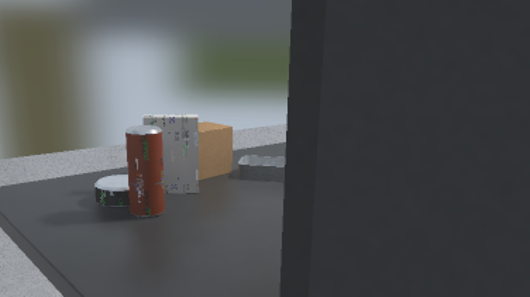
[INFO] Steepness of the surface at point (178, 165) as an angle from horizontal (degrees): 90°
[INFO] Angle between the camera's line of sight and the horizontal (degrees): 12°
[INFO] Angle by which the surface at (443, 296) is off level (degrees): 90°
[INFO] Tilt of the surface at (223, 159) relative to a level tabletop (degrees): 90°
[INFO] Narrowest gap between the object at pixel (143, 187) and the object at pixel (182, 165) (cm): 6.9 cm
